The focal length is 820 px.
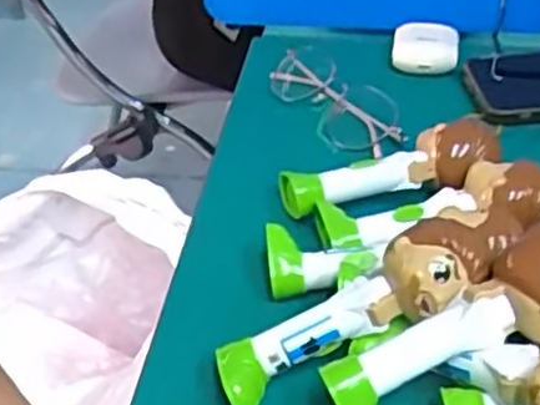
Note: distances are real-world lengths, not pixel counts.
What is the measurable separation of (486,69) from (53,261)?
58.9cm

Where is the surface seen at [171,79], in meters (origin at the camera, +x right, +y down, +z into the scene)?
(-0.156, -0.196, 1.307)

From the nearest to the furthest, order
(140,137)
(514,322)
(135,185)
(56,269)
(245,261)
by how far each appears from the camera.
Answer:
(514,322), (245,261), (135,185), (56,269), (140,137)

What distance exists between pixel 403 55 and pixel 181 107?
68.7 cm

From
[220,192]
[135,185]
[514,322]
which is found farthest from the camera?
[135,185]

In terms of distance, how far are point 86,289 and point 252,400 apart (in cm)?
72.6

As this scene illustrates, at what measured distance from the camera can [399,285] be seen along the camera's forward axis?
1.115 ft

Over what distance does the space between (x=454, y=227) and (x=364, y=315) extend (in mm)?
54

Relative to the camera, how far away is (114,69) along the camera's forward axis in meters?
1.558

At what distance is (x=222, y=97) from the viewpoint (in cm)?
119.7

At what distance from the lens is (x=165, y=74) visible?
1.317 metres

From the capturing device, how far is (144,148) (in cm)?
118.1

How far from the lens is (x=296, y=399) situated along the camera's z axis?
0.353m

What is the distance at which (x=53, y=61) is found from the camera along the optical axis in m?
2.141

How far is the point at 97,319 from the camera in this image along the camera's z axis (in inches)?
41.87

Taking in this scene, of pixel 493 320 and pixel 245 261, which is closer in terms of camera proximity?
pixel 493 320

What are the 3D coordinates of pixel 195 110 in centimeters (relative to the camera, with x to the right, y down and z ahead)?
(-11.2, -13.9, 123.4)

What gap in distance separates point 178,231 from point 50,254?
0.765ft

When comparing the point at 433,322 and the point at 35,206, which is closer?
the point at 433,322

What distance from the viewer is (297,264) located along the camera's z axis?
0.399m

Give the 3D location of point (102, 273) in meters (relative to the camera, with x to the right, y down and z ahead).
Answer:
(-0.206, 0.088, 1.018)

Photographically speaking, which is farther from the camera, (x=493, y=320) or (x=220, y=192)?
(x=220, y=192)

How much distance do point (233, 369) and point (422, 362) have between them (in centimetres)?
7.8
